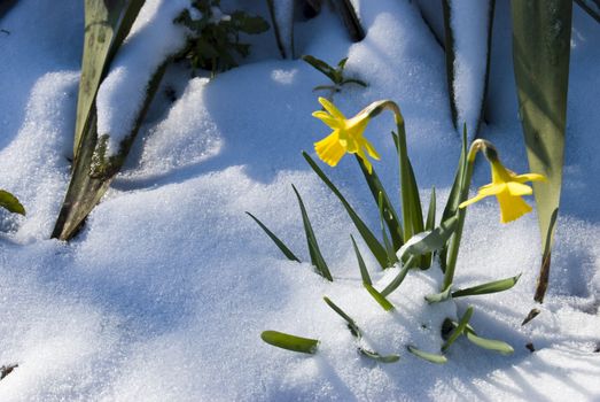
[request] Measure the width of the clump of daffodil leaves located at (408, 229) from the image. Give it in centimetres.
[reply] Roughly 19.9 centimetres.
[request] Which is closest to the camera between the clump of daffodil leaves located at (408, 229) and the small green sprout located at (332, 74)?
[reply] The clump of daffodil leaves.
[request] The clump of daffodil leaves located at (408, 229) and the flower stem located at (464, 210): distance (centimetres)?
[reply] Roughly 5.3 centimetres.
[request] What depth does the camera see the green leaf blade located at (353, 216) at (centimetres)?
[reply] Roughly 86.6 centimetres.
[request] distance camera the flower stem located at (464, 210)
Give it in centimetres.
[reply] Roughly 82.6 centimetres.
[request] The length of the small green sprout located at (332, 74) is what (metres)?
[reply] Roughly 0.069 metres.
